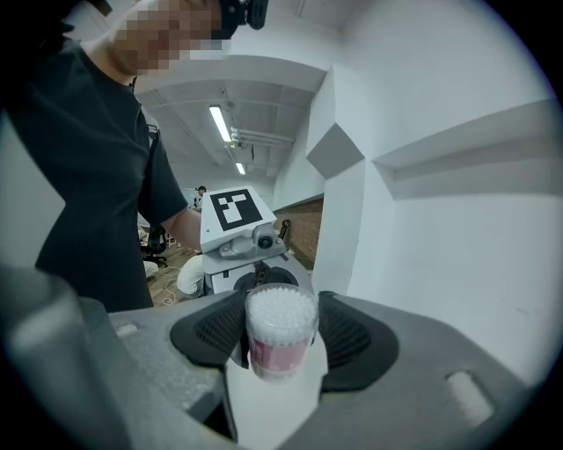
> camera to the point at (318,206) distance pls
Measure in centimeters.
146.2 cm
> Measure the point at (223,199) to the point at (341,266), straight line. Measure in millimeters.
620 mm
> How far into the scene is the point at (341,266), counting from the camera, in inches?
23.5 in
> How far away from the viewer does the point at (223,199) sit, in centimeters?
15.2 cm
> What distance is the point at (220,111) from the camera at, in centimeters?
177.4 cm
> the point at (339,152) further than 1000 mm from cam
no
